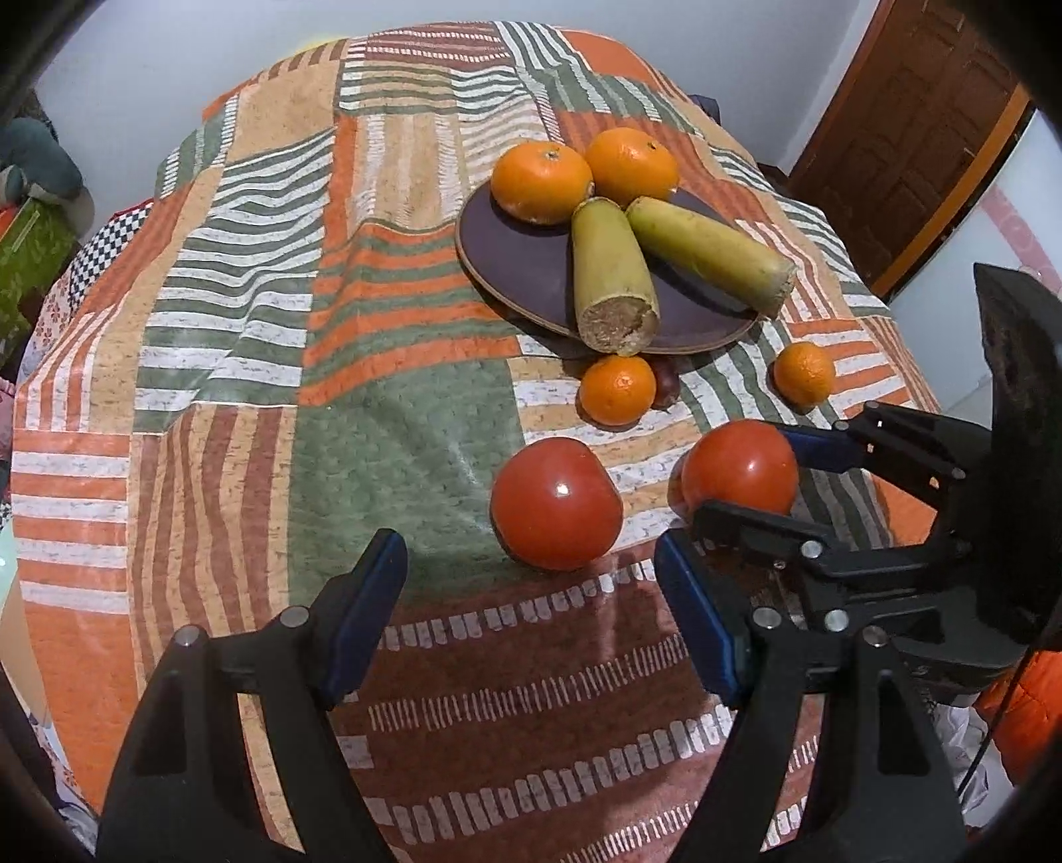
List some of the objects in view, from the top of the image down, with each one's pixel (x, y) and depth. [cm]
small orange fruit: [626, 164], 21.4 cm
small orange fruit: [539, 183], 20.6 cm
purple plate: [526, 267], 21.3 cm
sugarcane piece: [748, 270], 17.8 cm
sugarcane piece: [616, 307], 14.9 cm
small orange fruit: [804, 373], 17.9 cm
small orange fruit: [615, 391], 16.7 cm

